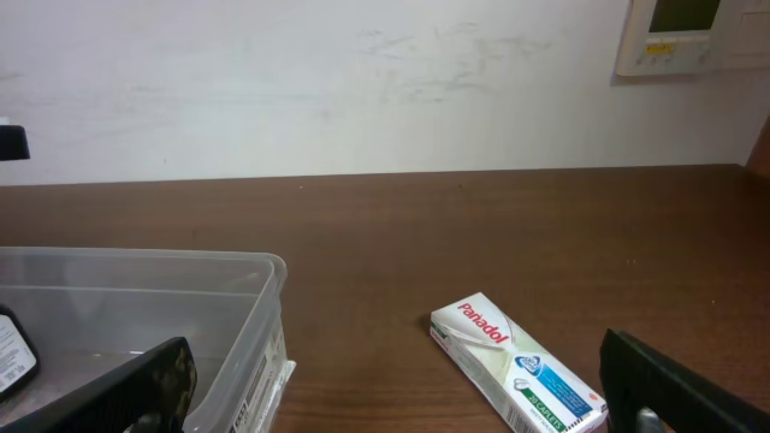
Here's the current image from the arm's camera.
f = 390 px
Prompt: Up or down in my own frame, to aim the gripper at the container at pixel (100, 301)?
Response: down

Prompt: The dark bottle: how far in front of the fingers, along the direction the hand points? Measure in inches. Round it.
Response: 6

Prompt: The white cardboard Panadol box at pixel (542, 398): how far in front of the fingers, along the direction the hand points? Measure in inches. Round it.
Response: 4

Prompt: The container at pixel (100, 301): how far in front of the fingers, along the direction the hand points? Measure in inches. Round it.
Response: 6

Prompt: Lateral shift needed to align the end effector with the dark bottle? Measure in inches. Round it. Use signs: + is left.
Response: +10

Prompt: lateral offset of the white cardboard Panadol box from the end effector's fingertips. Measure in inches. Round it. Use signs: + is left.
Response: -4

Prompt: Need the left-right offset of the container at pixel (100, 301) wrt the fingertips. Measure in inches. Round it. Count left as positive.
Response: +8

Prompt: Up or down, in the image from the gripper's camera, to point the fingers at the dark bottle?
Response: down

